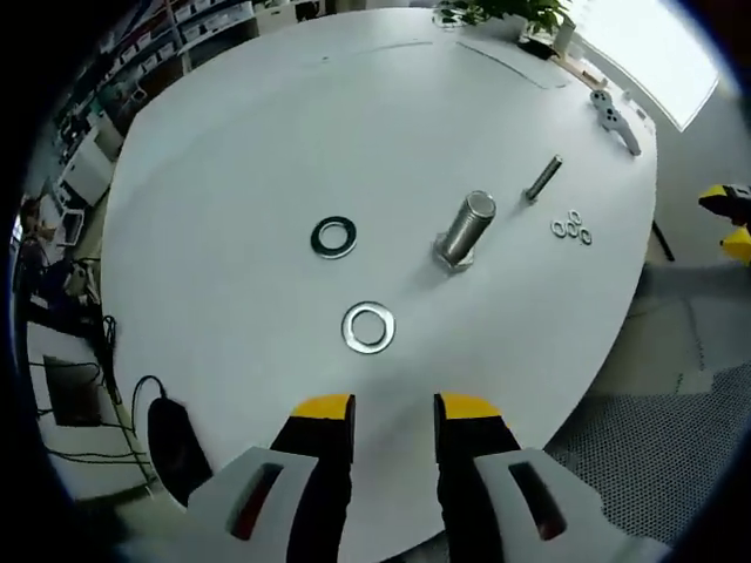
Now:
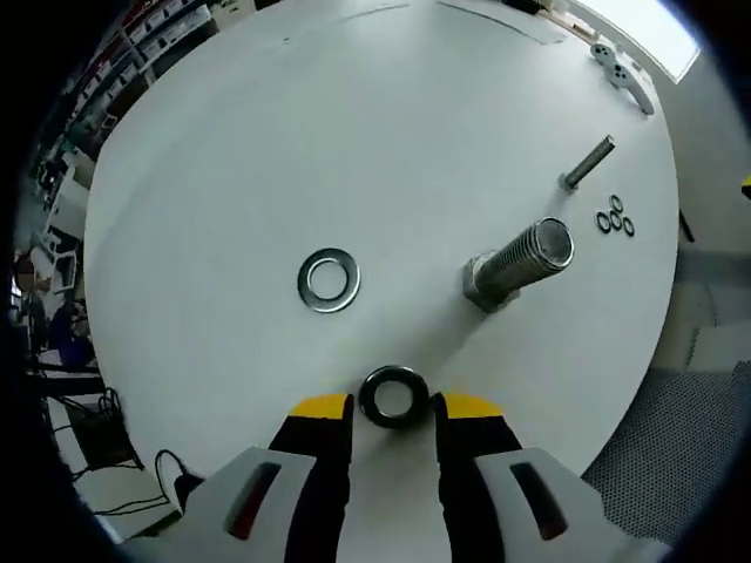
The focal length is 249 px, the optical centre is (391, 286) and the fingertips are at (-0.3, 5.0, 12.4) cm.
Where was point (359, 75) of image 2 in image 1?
[380, 100]
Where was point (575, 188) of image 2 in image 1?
[534, 200]
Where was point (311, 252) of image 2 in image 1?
[324, 217]
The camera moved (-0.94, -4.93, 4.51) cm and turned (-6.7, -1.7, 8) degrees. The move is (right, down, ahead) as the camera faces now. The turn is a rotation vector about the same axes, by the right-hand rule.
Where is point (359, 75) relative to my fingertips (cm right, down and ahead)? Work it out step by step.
In image 1: (380, 100)
Lens distortion: too large to triangulate
Estimated depth ≈ 17.0 cm
Right of the camera ≈ -3.0 cm
Down from the camera ≈ -19.8 cm
Offset = (right, down, depth) - fingertips = (-3.0, -19.8, 17.0) - (-0.3, 5.0, 12.4) = (-2.7, -24.8, 4.6) cm
Is that point where the fingertips would close? no
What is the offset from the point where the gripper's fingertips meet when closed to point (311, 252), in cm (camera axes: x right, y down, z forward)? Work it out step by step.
In image 1: (324, 217)
Lens distortion: small
Without the rotation = (324, 217) rotated by (6.7, 1.7, -8) degrees = (318, 195)
Disparity in y = 195 - 252 = -57 px
Pixels from centre = 195 - 286 = -91 px
Depth = (focal length * move down - pixels from centre * move ahead) / disparity = (249 * (-4.93) - (-91) * 4.51) / (-57) = (-1227.57 - (-410.41)) / (-57) = -817.16 / (-57) = 14.3 cm
Right of the camera ≈ -4.8 cm
Down from the camera ≈ -2.0 cm
Offset = (right, down, depth) - fingertips = (-4.8, -2.0, 14.3) - (-0.3, 5.0, 12.4) = (-4.5, -7.0, 1.9) cm
Is that point where the fingertips would close? no
